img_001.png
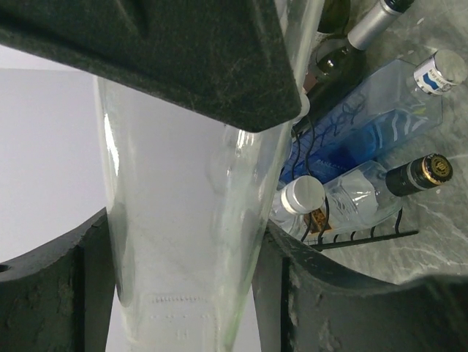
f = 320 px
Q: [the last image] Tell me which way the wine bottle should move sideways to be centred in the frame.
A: left
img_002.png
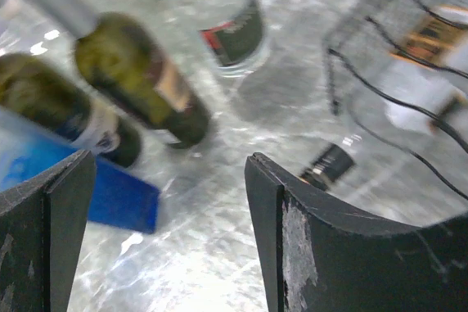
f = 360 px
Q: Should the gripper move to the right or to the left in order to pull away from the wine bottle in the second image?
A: right
